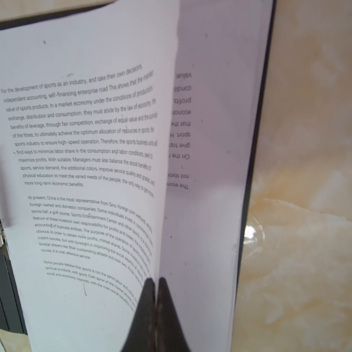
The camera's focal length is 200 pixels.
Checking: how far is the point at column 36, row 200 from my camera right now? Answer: 16.3 cm
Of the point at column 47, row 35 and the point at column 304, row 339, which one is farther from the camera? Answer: The point at column 304, row 339
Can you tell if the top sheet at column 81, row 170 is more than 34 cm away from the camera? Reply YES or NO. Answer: NO
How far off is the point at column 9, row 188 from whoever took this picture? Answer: 16.4 cm
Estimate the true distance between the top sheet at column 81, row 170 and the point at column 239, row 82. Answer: 12.3 cm
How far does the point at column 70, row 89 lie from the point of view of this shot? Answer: 13.3 cm
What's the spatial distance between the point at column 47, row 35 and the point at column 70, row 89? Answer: 3.7 cm
